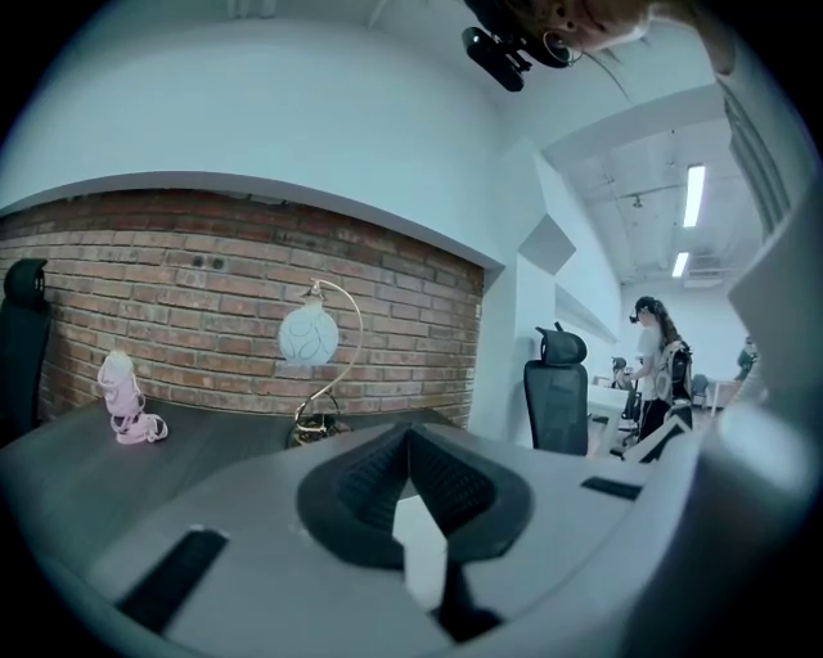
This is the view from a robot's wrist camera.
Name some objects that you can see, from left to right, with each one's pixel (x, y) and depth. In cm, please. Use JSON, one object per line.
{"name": "white table lamp", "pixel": [309, 336], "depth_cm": 35.3}
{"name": "black mesh office chair", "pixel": [556, 384], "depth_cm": 67.6}

